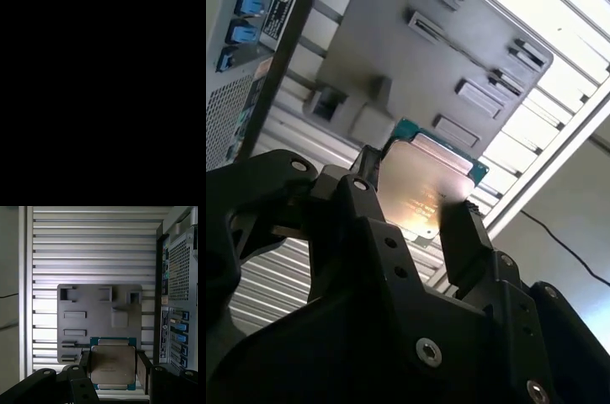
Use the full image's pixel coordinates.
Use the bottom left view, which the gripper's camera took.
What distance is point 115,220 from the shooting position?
1.374ft

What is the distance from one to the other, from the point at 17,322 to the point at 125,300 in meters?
1.149

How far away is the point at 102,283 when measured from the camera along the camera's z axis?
0.425 metres

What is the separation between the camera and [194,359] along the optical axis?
25.4 centimetres

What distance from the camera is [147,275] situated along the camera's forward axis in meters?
0.420

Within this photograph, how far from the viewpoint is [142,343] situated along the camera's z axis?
426 millimetres

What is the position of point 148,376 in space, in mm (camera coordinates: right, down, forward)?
(36, 53, 119)

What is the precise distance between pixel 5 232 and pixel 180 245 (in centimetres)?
140.2

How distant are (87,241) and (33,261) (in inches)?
5.95

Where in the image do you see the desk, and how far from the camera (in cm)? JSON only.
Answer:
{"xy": [92, 247], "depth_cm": 42.3}

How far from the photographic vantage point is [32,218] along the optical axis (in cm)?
42.7

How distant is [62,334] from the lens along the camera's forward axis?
0.423 m

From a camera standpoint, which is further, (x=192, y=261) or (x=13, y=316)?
(x=13, y=316)

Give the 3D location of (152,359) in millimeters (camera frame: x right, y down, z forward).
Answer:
(140, 145, 424)

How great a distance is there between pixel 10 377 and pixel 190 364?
145.4 centimetres

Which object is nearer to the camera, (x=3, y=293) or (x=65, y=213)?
(x=65, y=213)

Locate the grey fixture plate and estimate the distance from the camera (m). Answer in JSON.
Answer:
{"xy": [92, 305], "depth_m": 0.420}

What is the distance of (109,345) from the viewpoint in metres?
0.158

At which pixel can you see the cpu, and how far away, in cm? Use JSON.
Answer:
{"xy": [113, 362], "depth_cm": 15.7}
